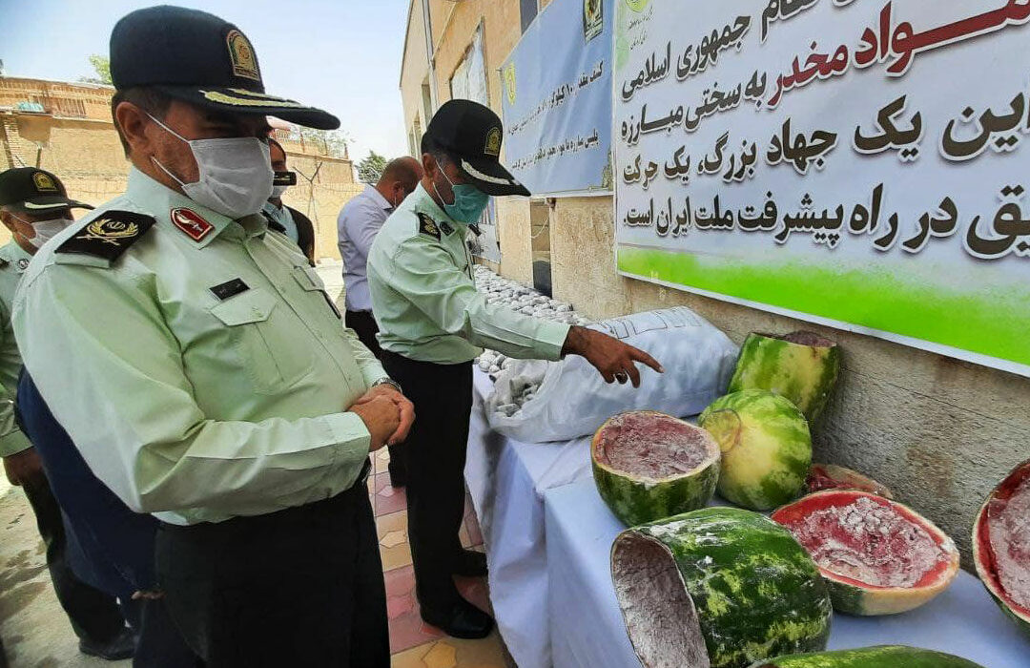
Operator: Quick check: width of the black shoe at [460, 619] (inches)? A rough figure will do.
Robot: About 4in.
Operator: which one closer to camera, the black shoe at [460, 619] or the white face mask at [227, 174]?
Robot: The white face mask is nearer the lens.
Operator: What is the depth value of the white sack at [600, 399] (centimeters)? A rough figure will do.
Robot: It's 111cm away.
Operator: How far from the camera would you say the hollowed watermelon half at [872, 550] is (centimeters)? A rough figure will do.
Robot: It's 73cm away.
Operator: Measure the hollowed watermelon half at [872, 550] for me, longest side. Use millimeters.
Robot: 239mm or so.
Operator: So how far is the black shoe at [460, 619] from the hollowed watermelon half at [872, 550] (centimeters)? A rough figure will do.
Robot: Approximately 94cm.
